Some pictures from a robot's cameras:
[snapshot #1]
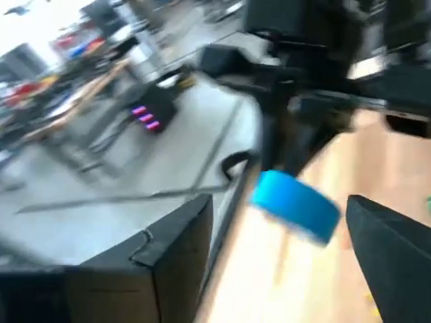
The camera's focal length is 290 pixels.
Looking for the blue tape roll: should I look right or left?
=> Right.
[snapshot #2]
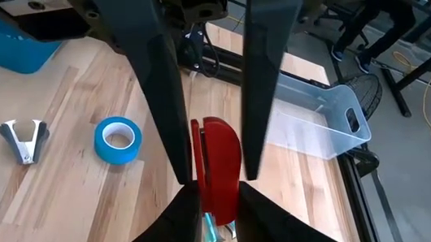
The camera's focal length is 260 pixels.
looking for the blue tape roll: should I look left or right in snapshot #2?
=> Left.
